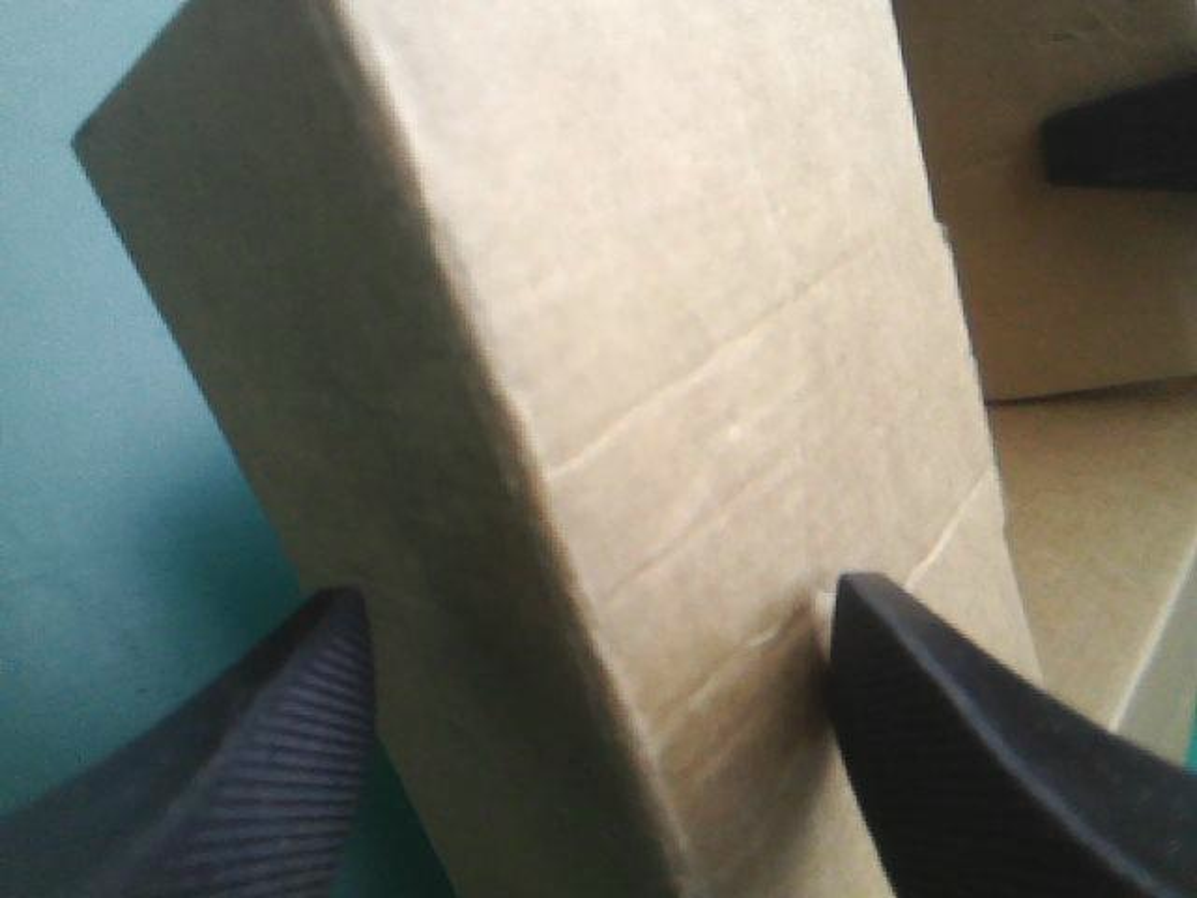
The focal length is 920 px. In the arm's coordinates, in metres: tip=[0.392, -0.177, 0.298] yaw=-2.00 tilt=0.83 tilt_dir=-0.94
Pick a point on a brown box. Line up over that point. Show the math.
Brown box: at (692, 337)
Spot straight below the gripper: (603, 645)
Gap right in the picture ≈ 0.000 m
Gap up in the picture ≈ 0.034 m
Picture right, in the arm's axes = (cos(yaw), sin(yaw)) = (cos(-2.00), sin(-2.00)) = (-0.416, -0.909)
Picture up, in the arm's axes = (-sin(yaw), cos(yaw)) = (0.909, -0.416)
Move = gap right · picture right + gap up · picture up = 0.000 · (-0.416, -0.909) + 0.034 · (0.909, -0.416) = (0.031, -0.014) m
Target = tip + move = (0.392, -0.177) + (0.031, -0.014) = (0.423, -0.191) m
Length of the move = √(0.031² + (-0.014)²) = 0.034 m
Lined up already (within 0.02 m)? 0.034 ≥ 0.02, so no
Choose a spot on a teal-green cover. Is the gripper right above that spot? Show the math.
Teal-green cover: at (113, 470)
Spot straight below the gripper: (603, 645)
Gap right in the picture ≈ -0.059 m
Gap up in the picture ≈ 0.074 m
Picture right, in the arm's axes = (cos(yaw), sin(yaw)) = (cos(-2.00), sin(-2.00)) = (-0.416, -0.909)
Picture up, in the arm's axes = (-sin(yaw), cos(yaw)) = (0.909, -0.416)
Move = gap right · picture right + gap up · picture up = -0.059 · (-0.416, -0.909) + 0.074 · (0.909, -0.416) = (0.092, 0.023) m
Target = tip + move = (0.392, -0.177) + (0.092, 0.023) = (0.484, -0.154) m
Length of the move = √(0.092² + 0.023²) = 0.095 m
Lined up (within 0.02 m)? 0.095 ≥ 0.02, so no
